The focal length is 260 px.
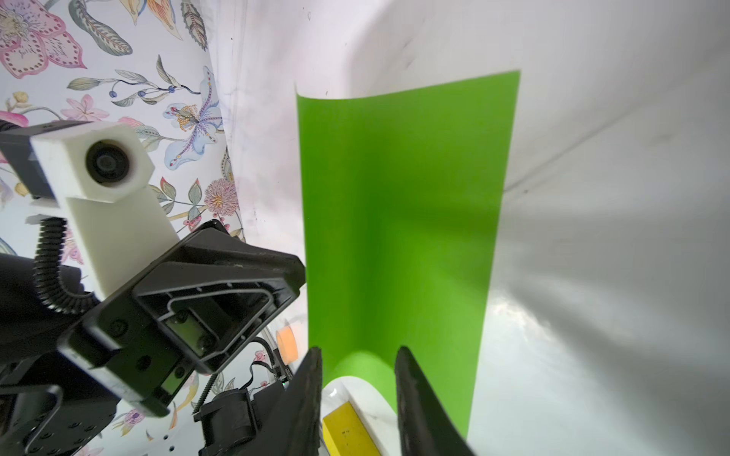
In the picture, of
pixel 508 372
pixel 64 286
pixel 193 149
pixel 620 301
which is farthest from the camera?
pixel 193 149

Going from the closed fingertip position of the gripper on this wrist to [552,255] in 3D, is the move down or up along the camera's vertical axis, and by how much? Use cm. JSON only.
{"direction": "up", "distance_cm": 3.9}

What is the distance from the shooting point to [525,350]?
95 mm

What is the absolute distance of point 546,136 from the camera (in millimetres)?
75

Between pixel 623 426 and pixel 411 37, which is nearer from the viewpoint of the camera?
pixel 623 426

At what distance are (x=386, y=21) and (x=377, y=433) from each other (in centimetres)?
27.2

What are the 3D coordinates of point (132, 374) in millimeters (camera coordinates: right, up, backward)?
(-116, -77, -132)

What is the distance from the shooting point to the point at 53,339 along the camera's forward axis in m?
0.152

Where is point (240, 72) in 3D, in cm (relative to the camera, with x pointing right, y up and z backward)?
(-16.5, 19.3, -36.6)

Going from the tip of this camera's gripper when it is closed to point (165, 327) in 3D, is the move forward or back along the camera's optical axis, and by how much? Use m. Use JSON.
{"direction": "forward", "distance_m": 0.039}

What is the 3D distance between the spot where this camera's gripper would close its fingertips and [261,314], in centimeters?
6.8

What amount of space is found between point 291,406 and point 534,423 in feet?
0.311

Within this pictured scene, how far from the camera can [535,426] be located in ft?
0.318

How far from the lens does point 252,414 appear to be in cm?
41.3

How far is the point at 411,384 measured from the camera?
0.073 m

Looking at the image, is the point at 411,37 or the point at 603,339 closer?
the point at 603,339

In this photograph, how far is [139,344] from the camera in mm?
136

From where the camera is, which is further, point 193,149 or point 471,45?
point 193,149

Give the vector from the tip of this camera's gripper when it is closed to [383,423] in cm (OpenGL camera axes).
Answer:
(2.3, -10.3, -10.6)

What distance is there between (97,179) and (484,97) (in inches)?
6.95

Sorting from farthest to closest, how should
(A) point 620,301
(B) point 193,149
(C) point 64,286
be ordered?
(B) point 193,149
(C) point 64,286
(A) point 620,301

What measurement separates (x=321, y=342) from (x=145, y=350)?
0.095 meters

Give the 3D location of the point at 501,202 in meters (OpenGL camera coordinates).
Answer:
(0.052, 0.005, -0.091)

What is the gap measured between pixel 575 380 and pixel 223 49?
55.6 cm

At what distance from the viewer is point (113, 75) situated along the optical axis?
530 mm

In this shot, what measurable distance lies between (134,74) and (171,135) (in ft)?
0.421

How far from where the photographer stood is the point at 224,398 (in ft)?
1.352
